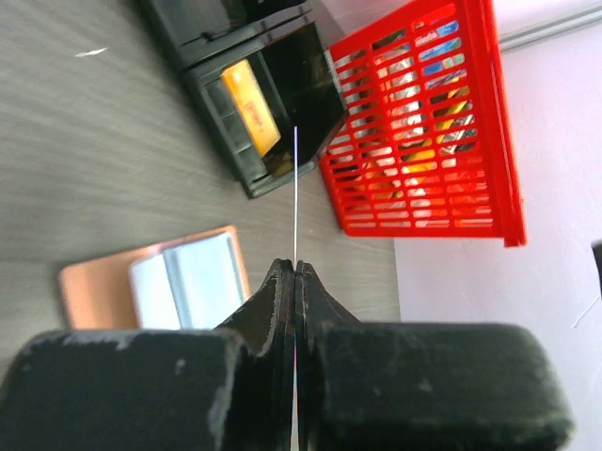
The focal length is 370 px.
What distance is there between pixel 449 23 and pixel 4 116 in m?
0.378

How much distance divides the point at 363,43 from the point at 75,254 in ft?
1.204

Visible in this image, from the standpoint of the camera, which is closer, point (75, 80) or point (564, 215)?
point (75, 80)

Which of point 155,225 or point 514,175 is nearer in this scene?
point 155,225

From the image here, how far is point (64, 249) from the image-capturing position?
0.215 m

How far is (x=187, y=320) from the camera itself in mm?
281

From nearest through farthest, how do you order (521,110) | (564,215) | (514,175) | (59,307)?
(59,307)
(514,175)
(564,215)
(521,110)

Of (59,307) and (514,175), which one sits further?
(514,175)

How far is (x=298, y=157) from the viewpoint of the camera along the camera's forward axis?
0.356 m

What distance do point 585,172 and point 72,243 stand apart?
2.647 feet

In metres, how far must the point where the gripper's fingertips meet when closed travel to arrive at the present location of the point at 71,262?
0.150

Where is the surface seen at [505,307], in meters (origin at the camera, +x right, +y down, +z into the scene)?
(0.392, 0.155, 0.705)

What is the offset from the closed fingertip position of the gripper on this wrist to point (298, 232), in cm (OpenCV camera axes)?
(-0.1, -1.2, 30.3)

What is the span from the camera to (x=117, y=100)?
259 millimetres

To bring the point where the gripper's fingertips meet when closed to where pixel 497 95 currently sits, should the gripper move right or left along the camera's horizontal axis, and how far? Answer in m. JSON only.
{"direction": "right", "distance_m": 0.200}

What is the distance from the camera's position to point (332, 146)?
19.56 inches

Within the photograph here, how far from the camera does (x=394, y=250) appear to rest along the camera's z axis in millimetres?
796

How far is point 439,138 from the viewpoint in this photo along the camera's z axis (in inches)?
16.92

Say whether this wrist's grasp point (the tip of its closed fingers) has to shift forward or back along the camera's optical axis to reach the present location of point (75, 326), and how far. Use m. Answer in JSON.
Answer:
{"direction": "forward", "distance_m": 0.064}

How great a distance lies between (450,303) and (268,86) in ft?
1.874

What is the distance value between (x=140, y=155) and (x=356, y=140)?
287mm

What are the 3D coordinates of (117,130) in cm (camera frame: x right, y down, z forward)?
(-12.9, -6.8, 25.7)

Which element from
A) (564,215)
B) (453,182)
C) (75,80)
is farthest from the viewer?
(564,215)

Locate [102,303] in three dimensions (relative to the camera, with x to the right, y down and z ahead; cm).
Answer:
(-12.4, 4.8, 22.9)

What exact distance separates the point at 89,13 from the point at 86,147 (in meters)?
0.096

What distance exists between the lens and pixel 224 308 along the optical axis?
31.8cm

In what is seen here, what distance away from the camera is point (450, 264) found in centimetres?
76.8
